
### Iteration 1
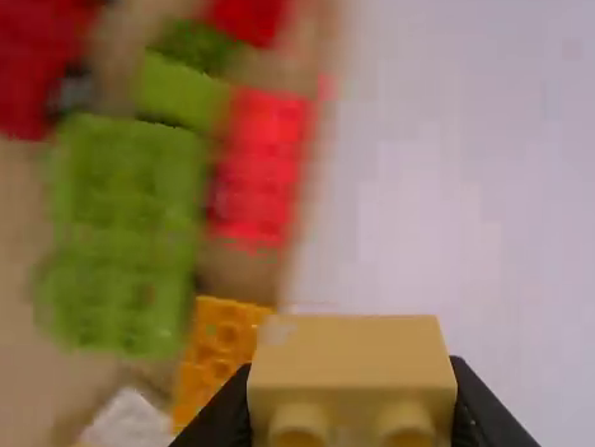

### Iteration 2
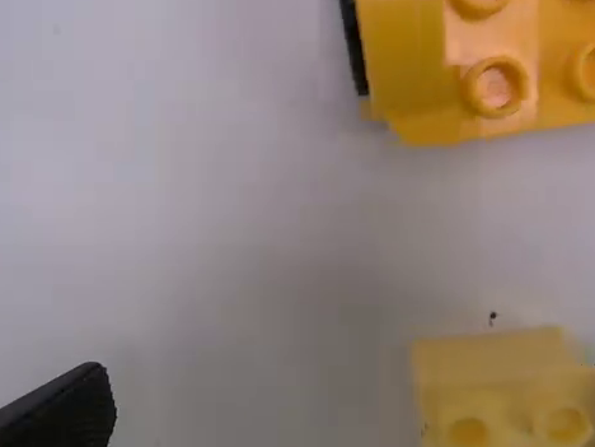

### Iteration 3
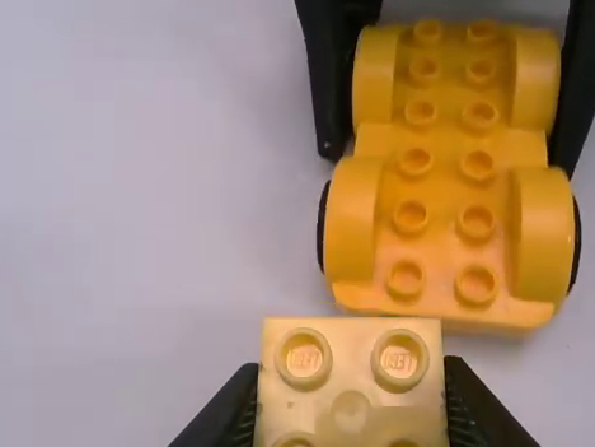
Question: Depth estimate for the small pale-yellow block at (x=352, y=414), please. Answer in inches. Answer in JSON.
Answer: {"estimate_in": 3.2}

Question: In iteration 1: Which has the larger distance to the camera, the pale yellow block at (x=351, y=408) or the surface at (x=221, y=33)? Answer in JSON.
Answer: {"estimate": "surface at (x=221, y=33)"}

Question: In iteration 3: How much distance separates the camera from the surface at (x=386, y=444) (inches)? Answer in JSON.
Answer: {"estimate_in": 3.1}

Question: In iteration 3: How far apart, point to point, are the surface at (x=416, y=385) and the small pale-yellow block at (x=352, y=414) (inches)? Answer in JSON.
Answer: {"estimate_in": 0.5}

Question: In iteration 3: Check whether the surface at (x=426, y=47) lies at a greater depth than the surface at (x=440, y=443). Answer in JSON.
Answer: {"estimate": true}

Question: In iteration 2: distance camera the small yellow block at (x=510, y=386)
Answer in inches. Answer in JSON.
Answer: {"estimate_in": 3.2}

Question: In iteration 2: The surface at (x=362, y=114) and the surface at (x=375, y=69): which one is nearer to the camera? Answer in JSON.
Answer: {"estimate": "surface at (x=375, y=69)"}

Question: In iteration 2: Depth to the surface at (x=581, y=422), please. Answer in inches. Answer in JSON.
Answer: {"estimate_in": 3.2}

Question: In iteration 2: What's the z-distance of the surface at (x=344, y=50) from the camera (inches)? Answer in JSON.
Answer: {"estimate_in": 3.8}

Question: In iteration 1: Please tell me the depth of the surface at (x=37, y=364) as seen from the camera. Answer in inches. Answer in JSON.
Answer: {"estimate_in": 9.3}

